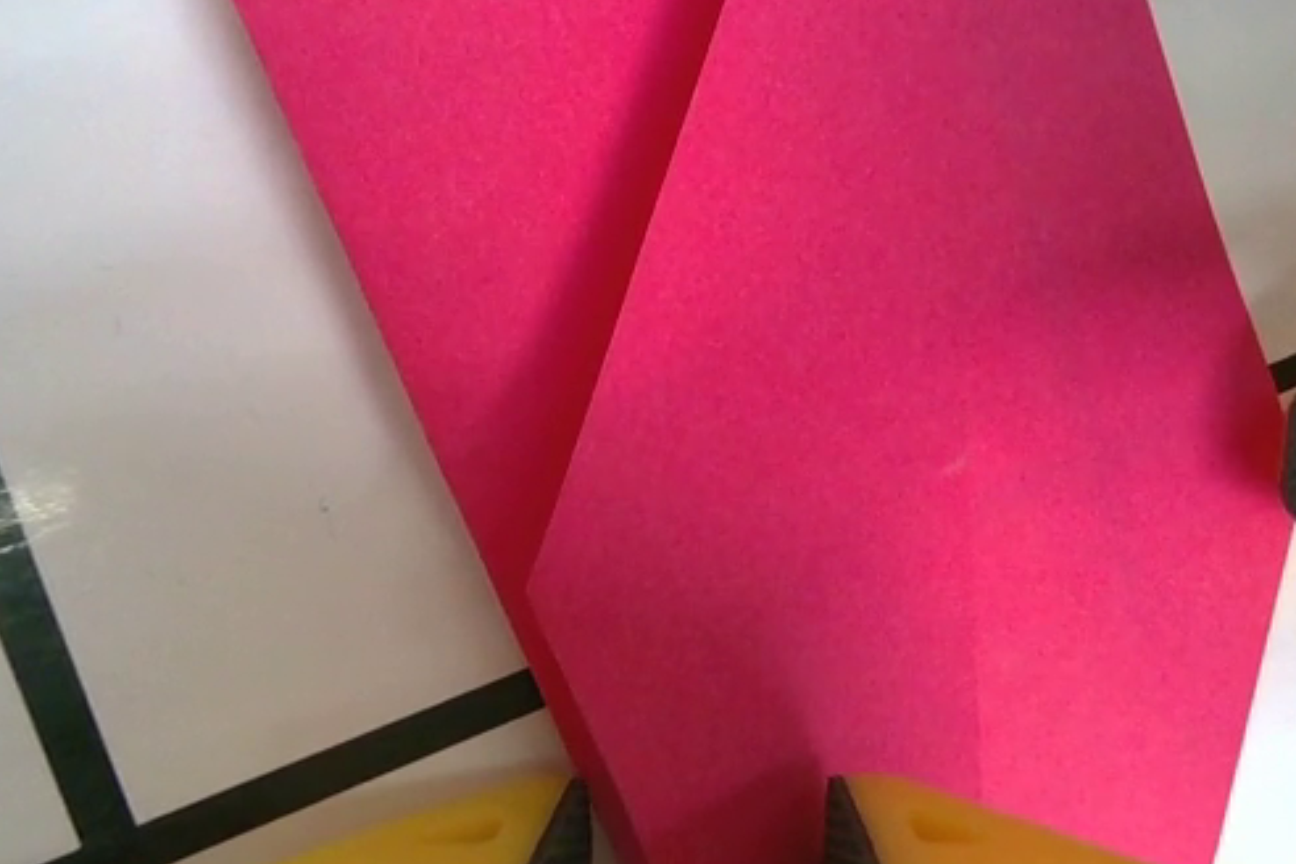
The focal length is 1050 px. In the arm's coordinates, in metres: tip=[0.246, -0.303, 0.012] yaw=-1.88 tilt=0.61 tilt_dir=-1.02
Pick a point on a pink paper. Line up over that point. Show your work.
Pink paper: pixel (928, 433)
Where the gripper would land: (703, 815)
Offset right in the image: about 0.027 m
Offset up in the image: about 0.035 m
Image right, in the arm's axes = (cos(yaw), sin(yaw)) = (cos(-1.88), sin(-1.88)) = (-0.304, -0.953)
Image up, in the arm's axes = (-sin(yaw), cos(yaw)) = (0.953, -0.304)
Move = offset right * image right + offset up * image up = 0.027 * (-0.304, -0.953) + 0.035 * (0.953, -0.304) = (0.025, -0.036) m
New position = tip + move = (0.246, -0.303) + (0.025, -0.036) = (0.271, -0.339) m
Distance to move = sqrt(0.025^2 + (-0.036)^2) = 0.044 m
Lined up before moving (within 0.02 m)? 0.044 >= 0.02, so no
